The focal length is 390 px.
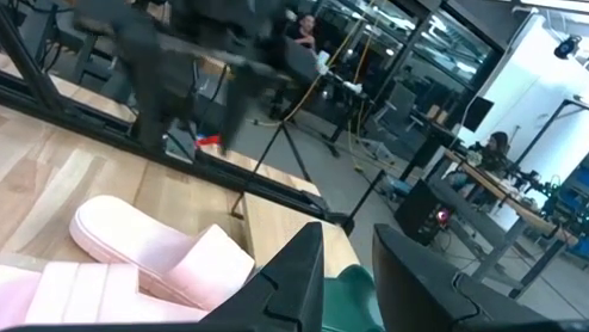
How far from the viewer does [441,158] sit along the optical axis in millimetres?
3839

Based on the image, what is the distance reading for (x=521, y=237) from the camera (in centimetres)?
315.3

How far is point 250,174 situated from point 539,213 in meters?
3.203

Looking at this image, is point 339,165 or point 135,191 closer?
point 135,191

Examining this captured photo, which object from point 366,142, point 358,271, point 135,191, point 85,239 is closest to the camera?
point 85,239

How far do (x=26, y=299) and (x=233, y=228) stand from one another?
1.033ft

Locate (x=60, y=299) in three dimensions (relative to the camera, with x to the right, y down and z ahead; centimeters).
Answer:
(-17.8, 10.1, 30.4)

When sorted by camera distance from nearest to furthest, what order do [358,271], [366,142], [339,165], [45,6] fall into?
[358,271] < [45,6] < [339,165] < [366,142]

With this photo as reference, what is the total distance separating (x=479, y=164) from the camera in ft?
12.099

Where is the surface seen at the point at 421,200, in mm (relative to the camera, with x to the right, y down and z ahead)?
(1206, 321, 3599)

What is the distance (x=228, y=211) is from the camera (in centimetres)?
64.5

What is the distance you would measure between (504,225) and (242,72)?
139.19 inches

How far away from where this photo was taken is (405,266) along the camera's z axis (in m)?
0.078

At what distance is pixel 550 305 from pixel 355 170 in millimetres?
2379

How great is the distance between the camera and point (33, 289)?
326 millimetres

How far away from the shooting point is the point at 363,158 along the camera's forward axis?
4.817 metres

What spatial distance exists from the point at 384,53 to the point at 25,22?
3889mm

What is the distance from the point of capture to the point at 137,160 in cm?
64.2

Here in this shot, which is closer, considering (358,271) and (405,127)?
(358,271)

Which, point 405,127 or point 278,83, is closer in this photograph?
point 278,83

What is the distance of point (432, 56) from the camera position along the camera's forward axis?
15.590 feet

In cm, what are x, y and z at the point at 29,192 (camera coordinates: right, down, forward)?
(-30.2, 3.1, 46.0)

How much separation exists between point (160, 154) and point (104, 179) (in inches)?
4.94
